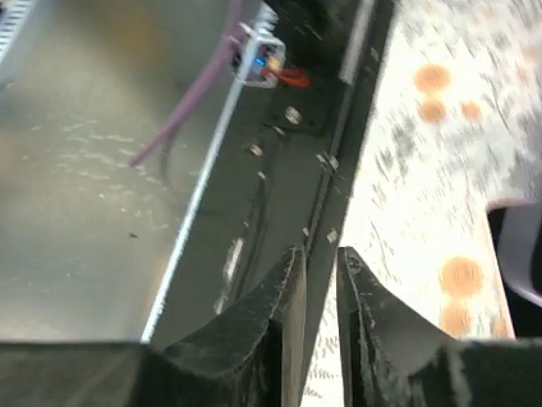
Query: How far does the surface at (160, 97) lie from the point of view of this shot? Say it as you would aloud.
Result: Sixty centimetres
Query: How far does the surface at (78, 339) lie from the point of view of this shot? Say it as you would aloud.
Result: Fifty centimetres
Query: How far does the surface at (197, 140) lie from the point of view of this shot? Say it as you would aloud.
Result: Fifty-six centimetres
Query: How far does the surface at (1, 81) lie from the point of view of this shot? Say it as you would aloud.
Result: Sixty-seven centimetres
Query: How far does the surface at (44, 286) lie from the point of view of this shot? Say it as you would aloud.
Result: Fifty-four centimetres
